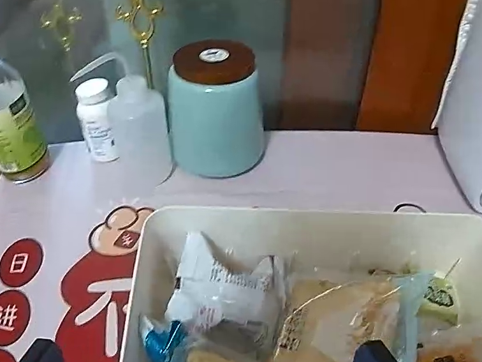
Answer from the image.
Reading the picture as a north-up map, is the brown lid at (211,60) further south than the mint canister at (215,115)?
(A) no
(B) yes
A

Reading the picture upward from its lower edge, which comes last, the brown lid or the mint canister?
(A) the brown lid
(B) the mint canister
A

